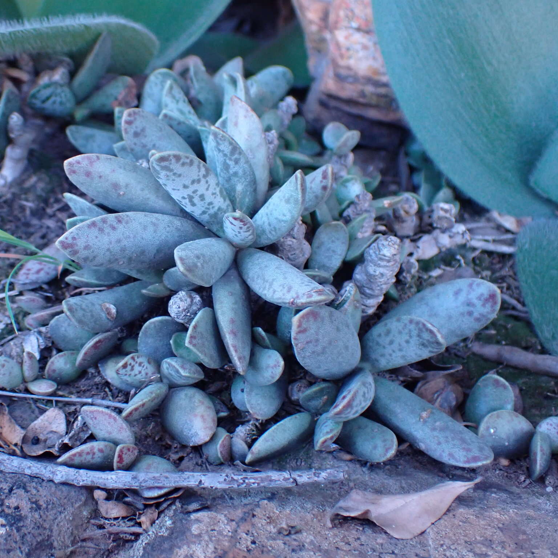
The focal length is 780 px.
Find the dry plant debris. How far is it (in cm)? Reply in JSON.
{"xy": [401, 508], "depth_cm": 19.7}
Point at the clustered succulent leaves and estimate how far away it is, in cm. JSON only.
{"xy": [246, 280], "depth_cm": 21.7}
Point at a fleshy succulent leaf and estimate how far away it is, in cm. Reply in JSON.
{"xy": [129, 239], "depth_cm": 21.3}
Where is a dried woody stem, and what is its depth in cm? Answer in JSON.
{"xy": [134, 477], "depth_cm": 20.5}
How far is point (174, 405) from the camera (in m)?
0.223
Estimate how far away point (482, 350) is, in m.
0.253
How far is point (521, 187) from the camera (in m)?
0.263
